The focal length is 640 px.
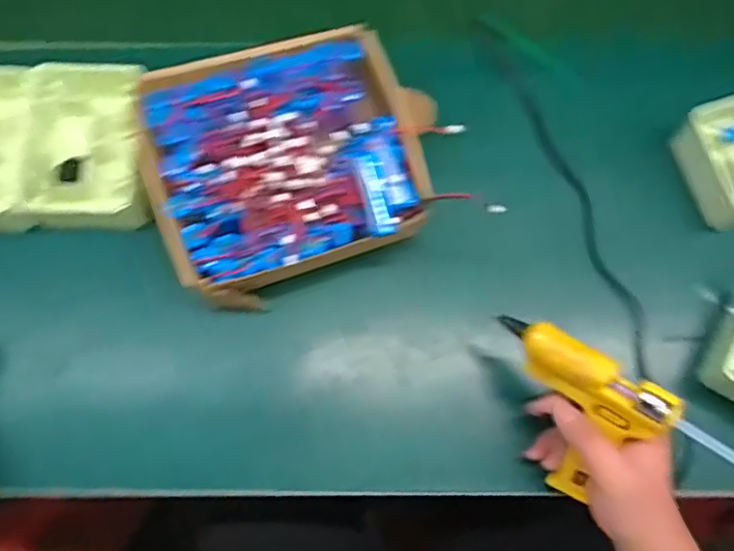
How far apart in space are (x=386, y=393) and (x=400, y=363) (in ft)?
0.106

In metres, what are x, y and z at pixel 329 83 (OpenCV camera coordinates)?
(-0.032, -0.164, 0.566)

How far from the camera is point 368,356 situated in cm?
61.9

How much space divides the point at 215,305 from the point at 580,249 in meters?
0.341

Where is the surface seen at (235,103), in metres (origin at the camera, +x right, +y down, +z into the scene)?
(-0.112, -0.146, 0.558)

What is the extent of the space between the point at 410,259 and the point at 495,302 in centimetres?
9.1

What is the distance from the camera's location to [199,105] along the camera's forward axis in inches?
22.00

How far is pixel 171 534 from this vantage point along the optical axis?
3.052 ft

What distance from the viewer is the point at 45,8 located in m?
0.767

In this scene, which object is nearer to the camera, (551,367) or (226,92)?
(551,367)

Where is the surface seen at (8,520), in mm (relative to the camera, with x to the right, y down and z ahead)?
(-503, 345, 865)

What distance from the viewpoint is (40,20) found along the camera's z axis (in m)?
0.772

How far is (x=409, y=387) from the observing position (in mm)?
611

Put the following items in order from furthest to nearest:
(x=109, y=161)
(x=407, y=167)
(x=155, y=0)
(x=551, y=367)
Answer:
(x=155, y=0)
(x=109, y=161)
(x=407, y=167)
(x=551, y=367)

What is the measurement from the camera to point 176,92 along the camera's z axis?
56.4 cm

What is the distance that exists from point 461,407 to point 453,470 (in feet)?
0.197

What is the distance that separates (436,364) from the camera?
0.609 m

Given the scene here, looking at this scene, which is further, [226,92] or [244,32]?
[244,32]

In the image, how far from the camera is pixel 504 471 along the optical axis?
0.569 metres

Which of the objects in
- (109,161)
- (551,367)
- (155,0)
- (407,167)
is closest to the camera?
(551,367)

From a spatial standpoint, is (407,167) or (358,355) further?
(358,355)

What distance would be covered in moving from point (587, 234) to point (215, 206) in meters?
0.335

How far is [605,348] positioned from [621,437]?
0.438 ft
